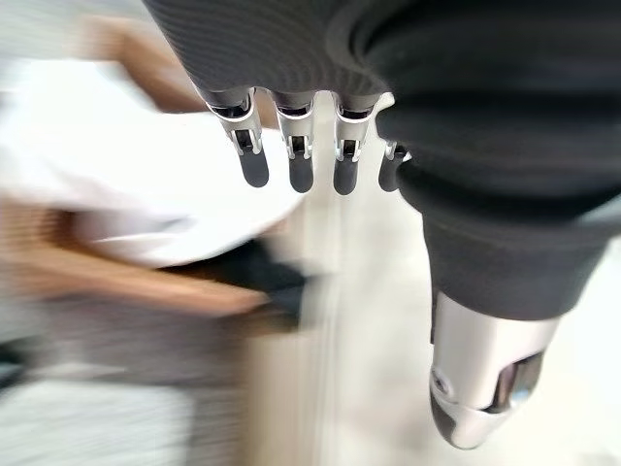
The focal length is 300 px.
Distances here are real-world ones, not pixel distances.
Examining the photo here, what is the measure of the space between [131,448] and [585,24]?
637 mm

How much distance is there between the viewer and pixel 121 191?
1.084 feet

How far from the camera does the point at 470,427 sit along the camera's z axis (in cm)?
7.5

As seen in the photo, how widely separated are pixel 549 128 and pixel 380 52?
3.2 centimetres

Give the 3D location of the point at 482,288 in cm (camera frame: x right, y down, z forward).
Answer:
(3.3, 0.7, 6.0)

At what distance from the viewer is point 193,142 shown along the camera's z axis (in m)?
0.389

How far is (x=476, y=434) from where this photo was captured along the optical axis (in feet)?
0.251

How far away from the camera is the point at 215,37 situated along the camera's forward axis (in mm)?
68

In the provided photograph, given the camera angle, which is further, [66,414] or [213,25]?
[66,414]

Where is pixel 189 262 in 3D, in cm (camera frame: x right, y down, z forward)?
(-18.3, 1.7, 43.0)

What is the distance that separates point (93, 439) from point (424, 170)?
60.3 centimetres

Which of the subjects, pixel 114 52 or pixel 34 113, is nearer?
pixel 34 113

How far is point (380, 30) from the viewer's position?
2.12 inches

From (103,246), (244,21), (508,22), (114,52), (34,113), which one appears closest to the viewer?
(508,22)

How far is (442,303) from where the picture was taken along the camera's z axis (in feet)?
0.226

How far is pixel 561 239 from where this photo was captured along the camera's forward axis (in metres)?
0.049

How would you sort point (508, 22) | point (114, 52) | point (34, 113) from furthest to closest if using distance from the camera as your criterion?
point (114, 52) > point (34, 113) > point (508, 22)

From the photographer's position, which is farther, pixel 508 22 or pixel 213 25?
pixel 213 25

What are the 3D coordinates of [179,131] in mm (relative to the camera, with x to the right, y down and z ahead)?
(-177, -152, 385)

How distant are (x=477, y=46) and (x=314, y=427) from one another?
416 mm

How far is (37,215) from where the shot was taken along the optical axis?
0.364 meters

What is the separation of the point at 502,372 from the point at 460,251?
0.096 feet

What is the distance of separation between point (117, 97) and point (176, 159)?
10.2 cm
